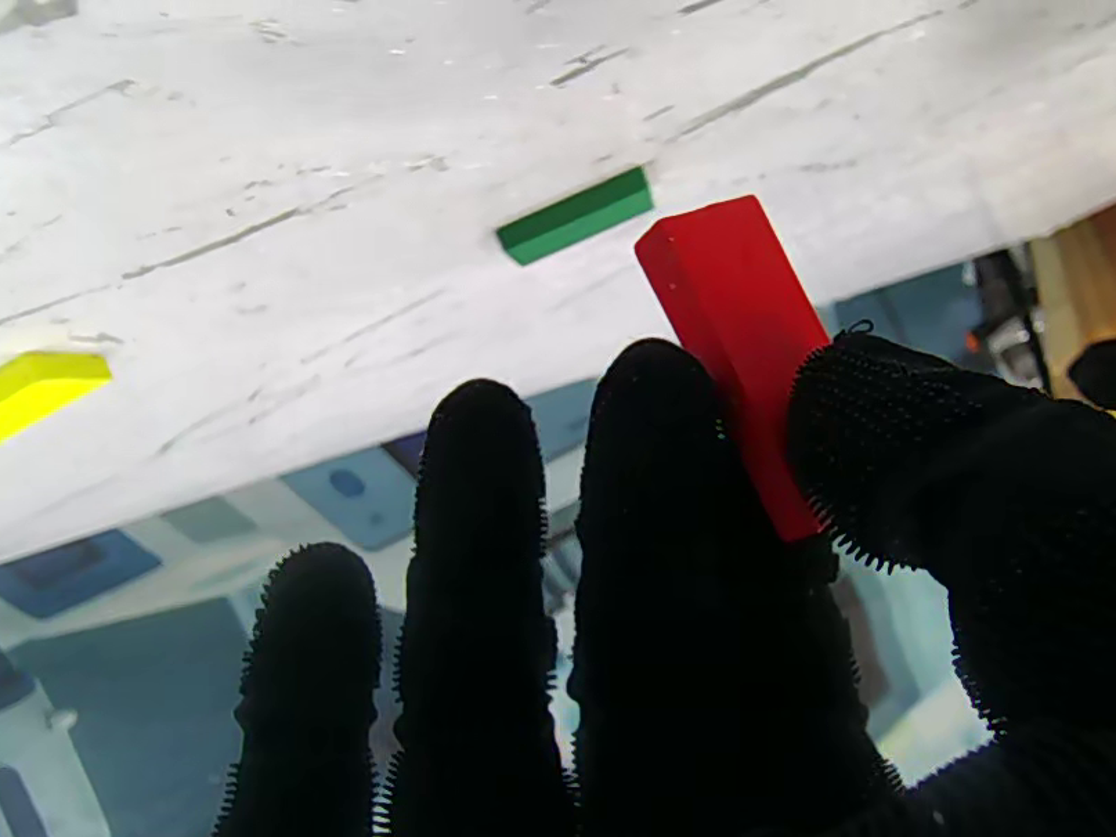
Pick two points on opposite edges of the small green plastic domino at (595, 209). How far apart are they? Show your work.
True size ≈ 4.1 cm
Edges: (505, 250), (648, 186)
Size in the image = √((648 − 505)² + (250 − 186)²) = 157 px
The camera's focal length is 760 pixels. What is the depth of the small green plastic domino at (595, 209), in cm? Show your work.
Depth = focal length × true size ÷ size in the image = 760 × 4.1 ÷ 157 = 19.8 cm
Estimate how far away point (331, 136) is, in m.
0.131
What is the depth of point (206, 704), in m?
0.535
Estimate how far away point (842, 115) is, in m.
0.214
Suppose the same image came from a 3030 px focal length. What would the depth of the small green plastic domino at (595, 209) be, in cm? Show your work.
Depth = focal length × true size ÷ size in the image = 3030 × 4.1 ÷ 157 = 79.1 cm
